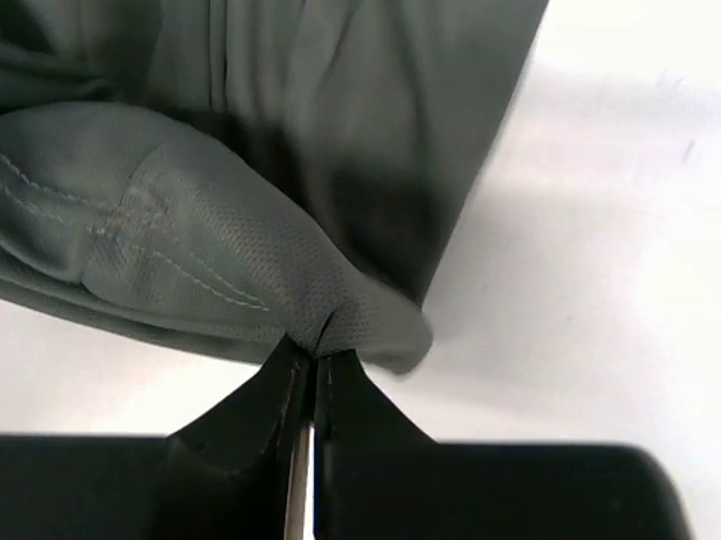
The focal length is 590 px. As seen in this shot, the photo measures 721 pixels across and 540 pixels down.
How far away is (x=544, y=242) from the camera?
0.24 meters

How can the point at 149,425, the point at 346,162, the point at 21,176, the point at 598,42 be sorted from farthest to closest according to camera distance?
the point at 149,425, the point at 346,162, the point at 598,42, the point at 21,176

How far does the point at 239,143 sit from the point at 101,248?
0.11m

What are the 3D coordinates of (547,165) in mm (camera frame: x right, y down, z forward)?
(70, -39, 223)

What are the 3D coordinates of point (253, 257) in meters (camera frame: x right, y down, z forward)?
(-0.023, -0.003, 0.126)

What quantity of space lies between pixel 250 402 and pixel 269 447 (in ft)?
0.07

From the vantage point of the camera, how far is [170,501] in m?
0.04

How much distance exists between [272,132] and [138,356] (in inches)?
5.88

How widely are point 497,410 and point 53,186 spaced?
209 mm

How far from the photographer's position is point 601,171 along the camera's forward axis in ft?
0.72

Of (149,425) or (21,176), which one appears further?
(149,425)

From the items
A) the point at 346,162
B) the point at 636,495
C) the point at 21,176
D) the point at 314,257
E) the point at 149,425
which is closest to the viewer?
the point at 636,495

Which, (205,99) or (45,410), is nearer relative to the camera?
(205,99)

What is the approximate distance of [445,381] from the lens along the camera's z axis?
10.79 inches

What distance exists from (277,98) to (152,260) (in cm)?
10.9

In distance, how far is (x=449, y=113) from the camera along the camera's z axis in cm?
22.3

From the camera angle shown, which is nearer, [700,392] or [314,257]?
[314,257]

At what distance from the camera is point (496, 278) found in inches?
9.74

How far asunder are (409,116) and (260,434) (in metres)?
0.17

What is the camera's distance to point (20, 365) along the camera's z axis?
0.33 m

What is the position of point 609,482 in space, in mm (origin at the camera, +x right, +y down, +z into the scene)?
(14, 12, 33)

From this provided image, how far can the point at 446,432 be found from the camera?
287 mm

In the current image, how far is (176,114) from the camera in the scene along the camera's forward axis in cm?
24.3
